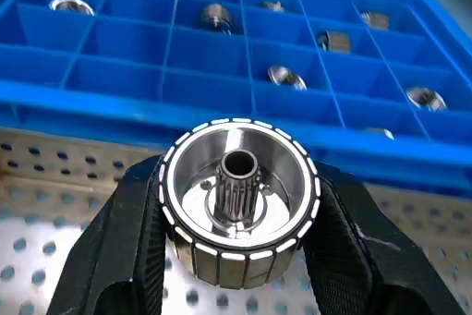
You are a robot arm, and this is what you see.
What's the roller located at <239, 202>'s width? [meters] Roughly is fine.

0.03 meters.

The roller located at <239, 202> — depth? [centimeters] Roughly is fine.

8 centimeters.

